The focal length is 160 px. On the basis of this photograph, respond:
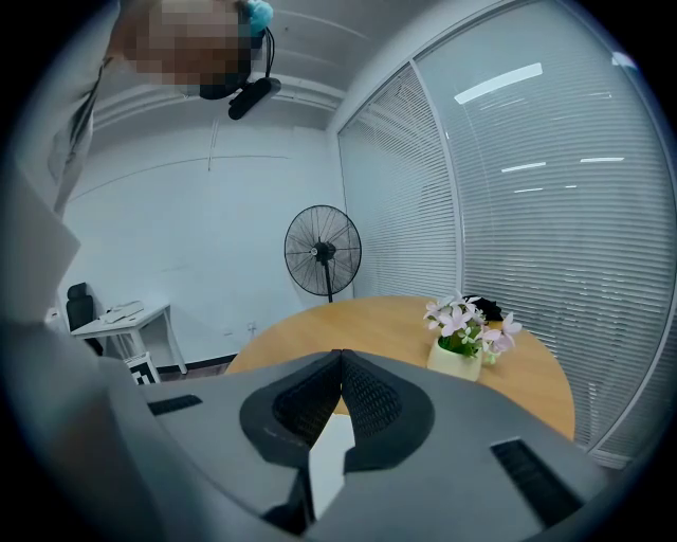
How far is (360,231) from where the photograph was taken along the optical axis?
1.482 metres

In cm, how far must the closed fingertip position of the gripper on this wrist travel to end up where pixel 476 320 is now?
31.7

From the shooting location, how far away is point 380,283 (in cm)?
133.8

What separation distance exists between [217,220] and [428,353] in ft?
6.041

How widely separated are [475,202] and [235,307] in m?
1.996

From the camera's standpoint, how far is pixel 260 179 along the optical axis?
4.700 ft

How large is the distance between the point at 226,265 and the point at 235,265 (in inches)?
3.27

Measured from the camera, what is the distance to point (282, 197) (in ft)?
5.057

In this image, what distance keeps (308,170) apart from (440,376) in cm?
202.0

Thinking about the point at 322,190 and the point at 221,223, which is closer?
the point at 221,223

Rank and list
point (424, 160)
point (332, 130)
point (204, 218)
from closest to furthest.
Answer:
point (424, 160)
point (204, 218)
point (332, 130)

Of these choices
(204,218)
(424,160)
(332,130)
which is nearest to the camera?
(424,160)

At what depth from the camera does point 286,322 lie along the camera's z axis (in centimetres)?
69.5

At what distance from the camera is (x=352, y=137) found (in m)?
1.331

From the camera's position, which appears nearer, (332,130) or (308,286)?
(308,286)

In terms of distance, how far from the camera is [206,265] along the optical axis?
1.263 metres

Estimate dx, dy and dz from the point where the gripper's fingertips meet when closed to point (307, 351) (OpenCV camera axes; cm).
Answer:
(-9.7, 20.1, 35.5)

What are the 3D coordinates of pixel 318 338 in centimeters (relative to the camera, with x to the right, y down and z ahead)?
(-7.7, 24.3, 54.4)

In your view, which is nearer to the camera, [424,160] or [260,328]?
[424,160]

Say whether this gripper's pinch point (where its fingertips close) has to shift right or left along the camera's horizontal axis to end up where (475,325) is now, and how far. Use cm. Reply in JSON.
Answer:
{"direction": "right", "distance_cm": 27.2}

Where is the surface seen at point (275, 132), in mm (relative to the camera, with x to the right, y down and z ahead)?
(-758, -1607, 1446)

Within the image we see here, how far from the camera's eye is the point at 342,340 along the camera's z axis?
519 mm

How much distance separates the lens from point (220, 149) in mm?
1218

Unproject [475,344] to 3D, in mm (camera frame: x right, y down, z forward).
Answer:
(243, 133, 221)

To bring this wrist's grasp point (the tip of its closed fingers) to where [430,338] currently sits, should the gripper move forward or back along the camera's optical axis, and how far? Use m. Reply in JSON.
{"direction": "forward", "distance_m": 0.352}

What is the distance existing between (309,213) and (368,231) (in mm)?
541

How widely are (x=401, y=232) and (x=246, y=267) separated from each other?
141.0cm
